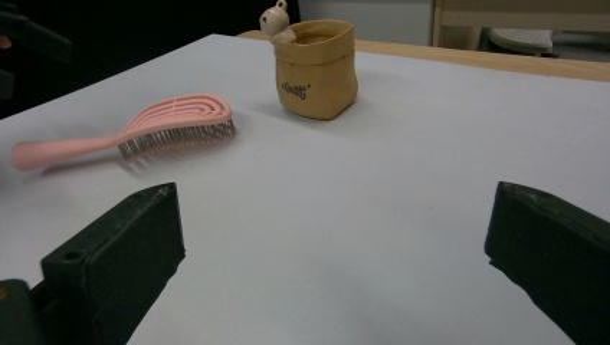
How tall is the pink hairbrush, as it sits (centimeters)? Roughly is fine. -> 3
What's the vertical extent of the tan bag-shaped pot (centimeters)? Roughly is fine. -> 8
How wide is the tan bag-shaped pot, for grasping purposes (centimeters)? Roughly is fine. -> 7
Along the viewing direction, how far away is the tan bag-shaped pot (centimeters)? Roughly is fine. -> 28
